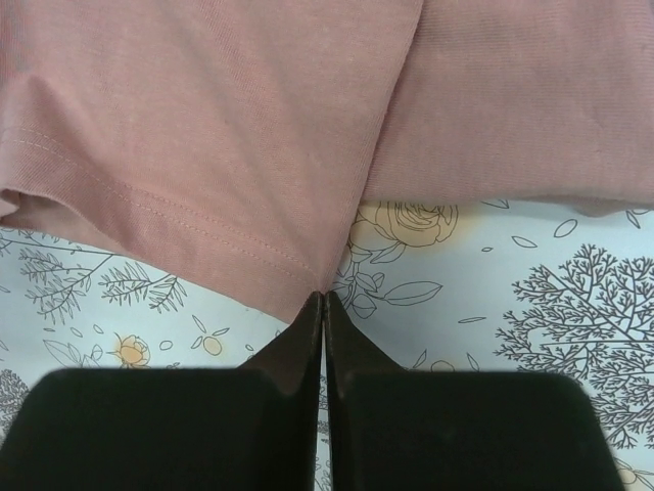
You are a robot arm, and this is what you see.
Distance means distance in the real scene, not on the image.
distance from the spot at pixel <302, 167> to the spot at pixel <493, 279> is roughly 0.07 metres
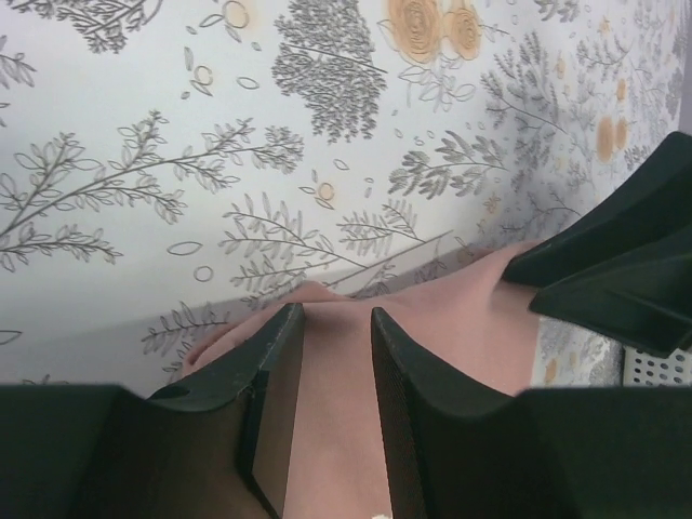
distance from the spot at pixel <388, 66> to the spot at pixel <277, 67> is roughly 0.06 metres
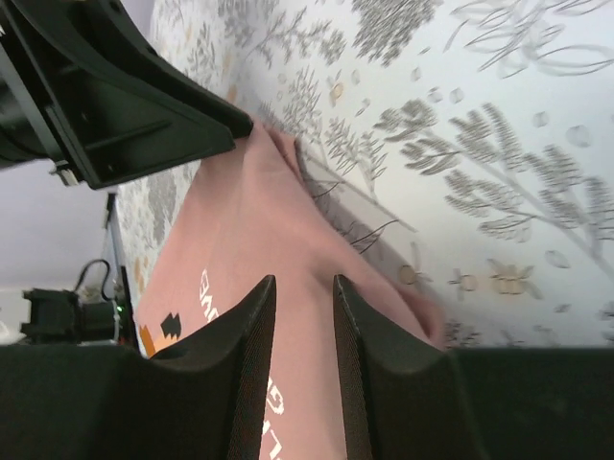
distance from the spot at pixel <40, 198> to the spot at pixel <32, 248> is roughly 0.13 metres
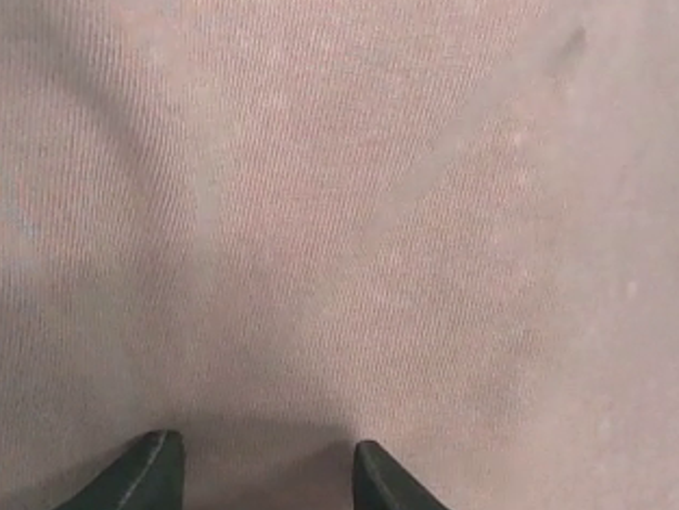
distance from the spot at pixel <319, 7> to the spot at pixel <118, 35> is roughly 0.03 metres
